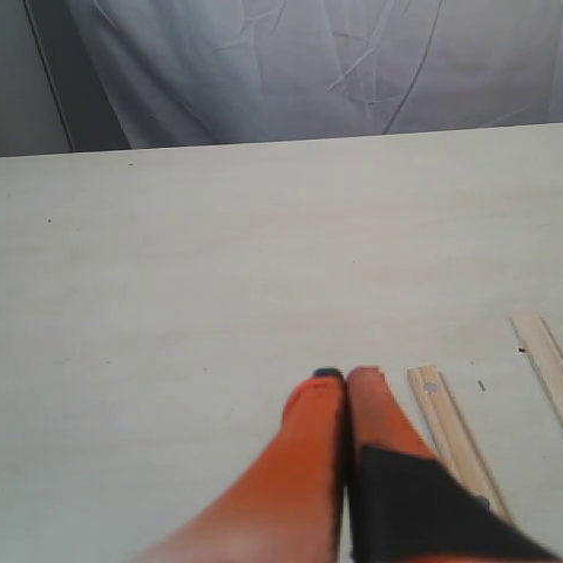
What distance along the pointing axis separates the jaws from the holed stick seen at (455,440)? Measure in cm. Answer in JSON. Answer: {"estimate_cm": 15.9}
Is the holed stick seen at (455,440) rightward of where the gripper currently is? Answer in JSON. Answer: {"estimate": true}
